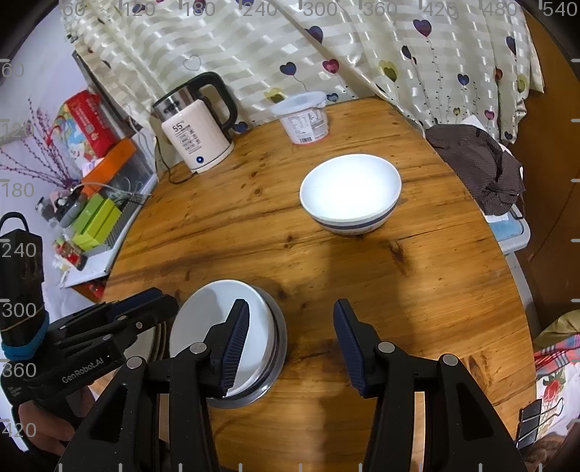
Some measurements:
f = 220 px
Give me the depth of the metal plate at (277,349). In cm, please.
16.6
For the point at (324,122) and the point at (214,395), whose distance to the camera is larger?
point at (324,122)
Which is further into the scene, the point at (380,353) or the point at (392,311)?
point at (392,311)
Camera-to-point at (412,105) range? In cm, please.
51.2
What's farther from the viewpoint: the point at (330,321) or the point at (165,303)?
point at (330,321)
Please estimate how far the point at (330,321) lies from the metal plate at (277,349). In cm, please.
6.7
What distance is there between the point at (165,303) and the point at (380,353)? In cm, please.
15.2
